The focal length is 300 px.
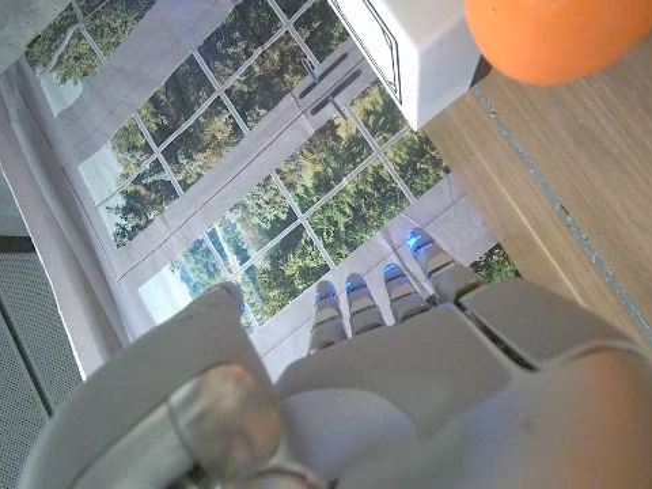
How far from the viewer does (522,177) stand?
304mm

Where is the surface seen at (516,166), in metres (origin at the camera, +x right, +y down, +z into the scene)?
(0.202, -0.076, 0.302)

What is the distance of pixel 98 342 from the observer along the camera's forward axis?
27.84 inches

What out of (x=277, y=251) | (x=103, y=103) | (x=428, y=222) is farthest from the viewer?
(x=103, y=103)

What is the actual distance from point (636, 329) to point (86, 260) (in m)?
0.98

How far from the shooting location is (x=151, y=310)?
27.73 inches

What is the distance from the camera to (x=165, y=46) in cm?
74.9

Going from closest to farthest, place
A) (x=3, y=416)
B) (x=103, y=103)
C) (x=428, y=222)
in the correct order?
1. (x=428, y=222)
2. (x=103, y=103)
3. (x=3, y=416)

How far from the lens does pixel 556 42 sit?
3.86 inches

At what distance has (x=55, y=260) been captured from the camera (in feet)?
2.47

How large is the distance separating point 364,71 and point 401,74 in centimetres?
42.8

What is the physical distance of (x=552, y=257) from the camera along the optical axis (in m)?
0.34

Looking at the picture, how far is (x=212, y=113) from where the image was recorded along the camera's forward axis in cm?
70.1

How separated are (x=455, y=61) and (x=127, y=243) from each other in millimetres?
763

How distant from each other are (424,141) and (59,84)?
907mm

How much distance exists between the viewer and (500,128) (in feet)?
0.96

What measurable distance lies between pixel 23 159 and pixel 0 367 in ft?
2.45

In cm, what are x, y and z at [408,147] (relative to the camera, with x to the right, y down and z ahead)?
(15.9, -16.9, 56.8)

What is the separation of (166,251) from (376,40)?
24.88 inches

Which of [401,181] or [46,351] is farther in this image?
[46,351]

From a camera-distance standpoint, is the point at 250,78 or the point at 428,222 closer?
the point at 428,222

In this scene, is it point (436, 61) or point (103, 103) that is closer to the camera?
point (436, 61)

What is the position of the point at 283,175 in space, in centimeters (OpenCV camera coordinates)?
(-8.3, -12.8, 63.9)
